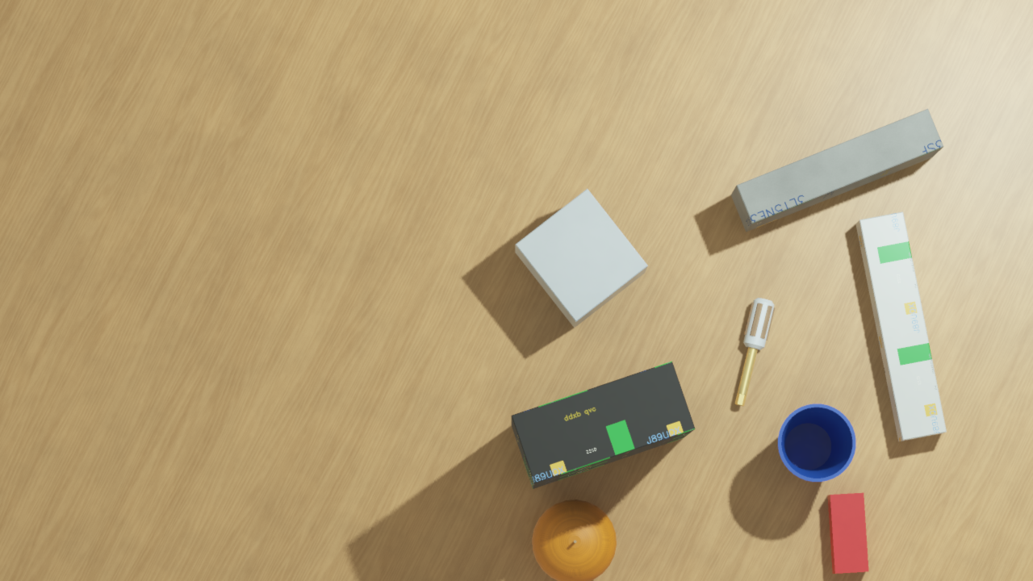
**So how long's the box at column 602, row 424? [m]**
It's 0.15m long.

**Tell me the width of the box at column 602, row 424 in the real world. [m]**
roughly 0.06m

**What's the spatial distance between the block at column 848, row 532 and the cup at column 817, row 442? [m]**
Around 0.09m.

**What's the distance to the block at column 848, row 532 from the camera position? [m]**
Looks like 3.29m.

